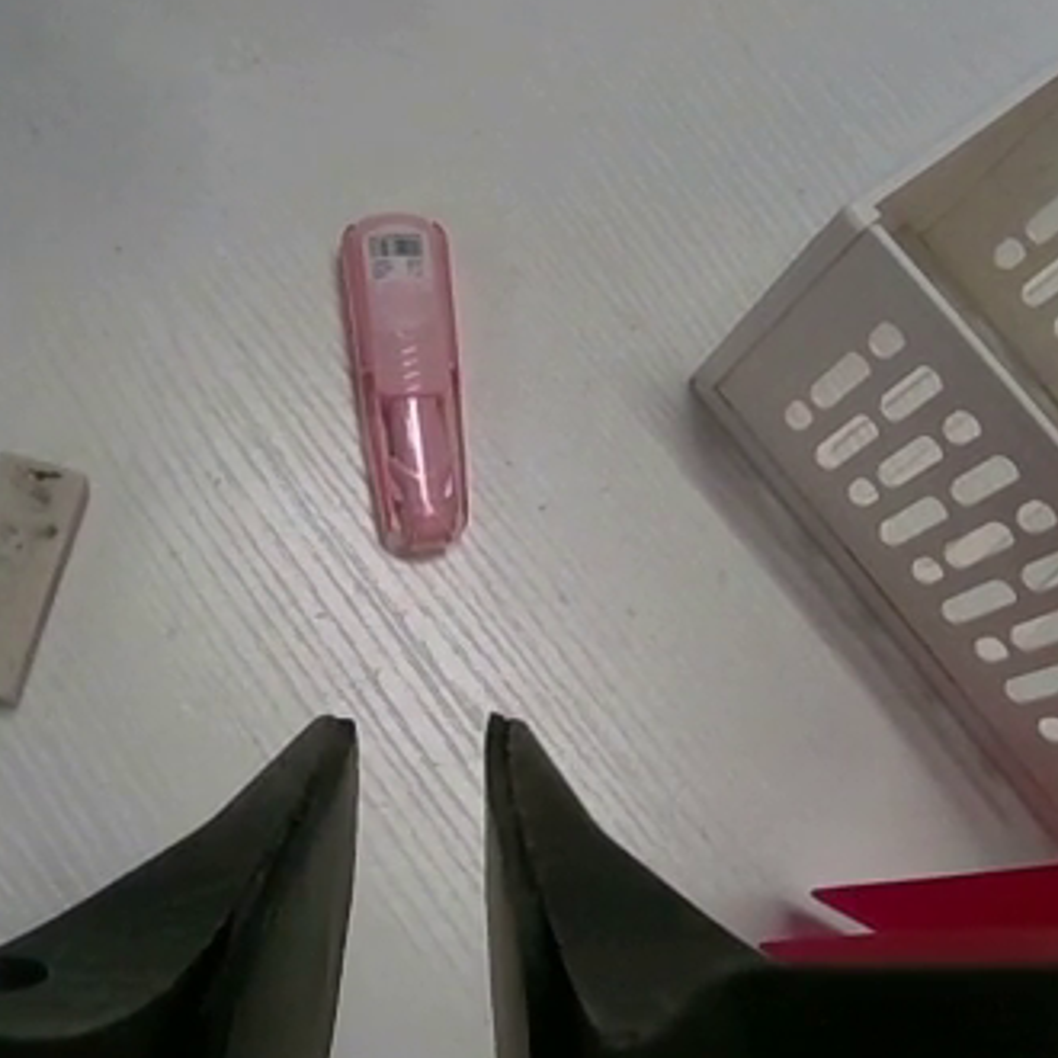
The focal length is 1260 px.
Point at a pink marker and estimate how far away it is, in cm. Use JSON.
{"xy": [405, 424], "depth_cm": 30.3}
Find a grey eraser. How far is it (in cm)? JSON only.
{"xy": [8, 575], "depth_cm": 27.8}
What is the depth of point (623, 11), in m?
0.354
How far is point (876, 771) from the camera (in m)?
0.316
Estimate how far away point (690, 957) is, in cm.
8.2
